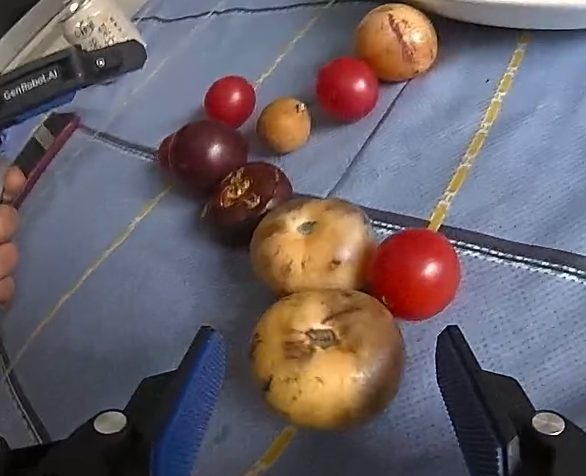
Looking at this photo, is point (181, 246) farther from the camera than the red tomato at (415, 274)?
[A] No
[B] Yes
B
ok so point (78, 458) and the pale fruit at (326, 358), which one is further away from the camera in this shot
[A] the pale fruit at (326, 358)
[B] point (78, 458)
A
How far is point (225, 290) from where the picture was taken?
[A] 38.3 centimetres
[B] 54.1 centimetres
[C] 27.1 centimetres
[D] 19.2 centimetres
D
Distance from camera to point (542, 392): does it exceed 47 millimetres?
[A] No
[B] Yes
B
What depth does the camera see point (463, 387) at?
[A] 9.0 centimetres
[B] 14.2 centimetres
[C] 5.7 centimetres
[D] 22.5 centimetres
A
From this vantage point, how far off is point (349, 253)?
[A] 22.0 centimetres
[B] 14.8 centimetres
B
